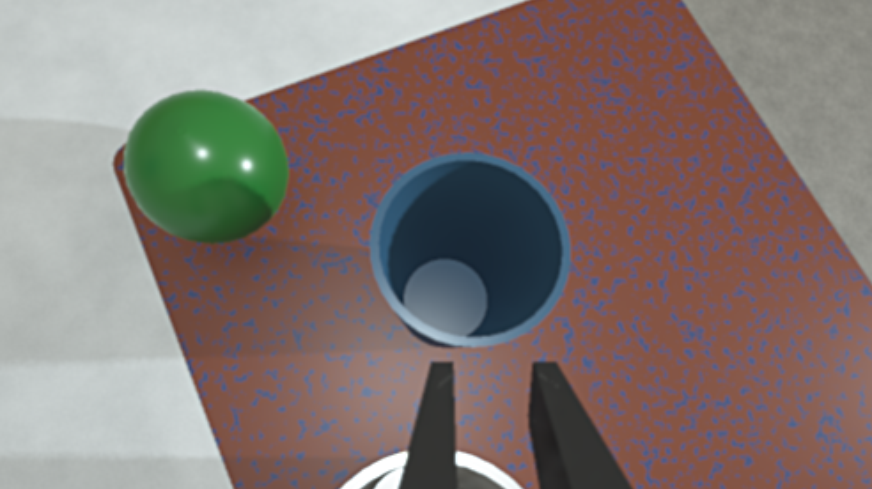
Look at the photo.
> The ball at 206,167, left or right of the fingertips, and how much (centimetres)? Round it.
11 left
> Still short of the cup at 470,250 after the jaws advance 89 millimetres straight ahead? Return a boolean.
true
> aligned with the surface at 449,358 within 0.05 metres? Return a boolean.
false
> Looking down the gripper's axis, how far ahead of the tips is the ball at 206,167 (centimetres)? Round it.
12
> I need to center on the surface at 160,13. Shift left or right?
left
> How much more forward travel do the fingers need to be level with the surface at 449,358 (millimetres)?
129
